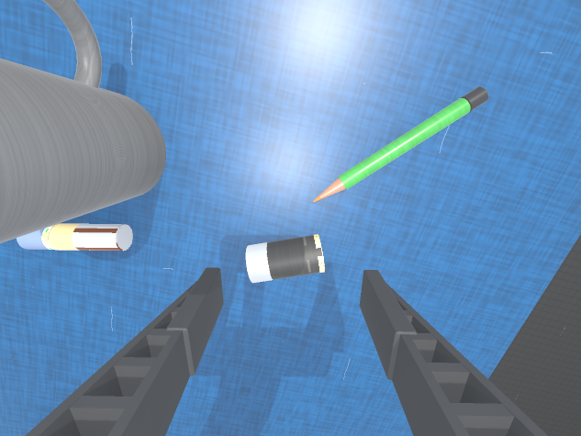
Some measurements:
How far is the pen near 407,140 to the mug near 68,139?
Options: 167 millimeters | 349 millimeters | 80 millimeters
167 millimeters
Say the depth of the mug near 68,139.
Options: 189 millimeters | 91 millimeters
91 millimeters
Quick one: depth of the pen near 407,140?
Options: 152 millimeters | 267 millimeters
152 millimeters
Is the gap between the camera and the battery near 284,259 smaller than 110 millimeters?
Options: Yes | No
No
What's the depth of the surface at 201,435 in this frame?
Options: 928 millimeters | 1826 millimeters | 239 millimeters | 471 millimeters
239 millimeters
